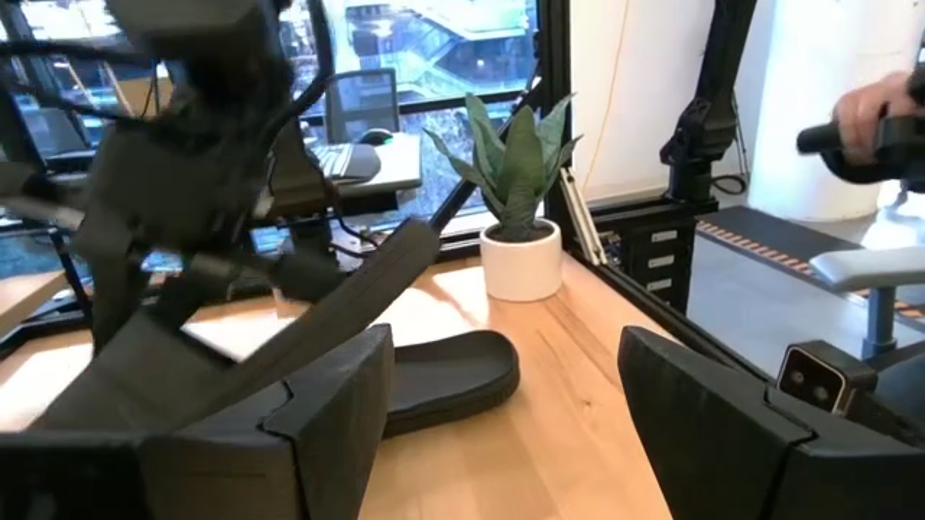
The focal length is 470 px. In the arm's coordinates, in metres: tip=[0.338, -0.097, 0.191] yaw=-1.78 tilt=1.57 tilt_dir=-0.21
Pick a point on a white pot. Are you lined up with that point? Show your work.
White pot: pixel (522, 266)
Spot straight below the gripper: below the image
Offset right in the image ≈ 0.040 m
Offset up in the image ≈ 0.409 m
Image right, in the arm's axes = (cos(yaw), sin(yaw)) = (cos(-1.78), sin(-1.78)) = (-0.208, -0.978)
Image up, in the arm's axes = (-sin(yaw), cos(yaw)) = (0.978, -0.208)
Move = offset right × image right + offset up × image up = 0.040 × (-0.208, -0.978) + 0.409 × (0.978, -0.208) = (0.392, -0.124) m
Target = tip + move = (0.338, -0.097) + (0.392, -0.124) = (0.730, -0.221) m
Length of the move = √(0.392² + (-0.124)²) = 0.411 m
Lined up (within 0.02 m)? 0.411 ≥ 0.02, so no
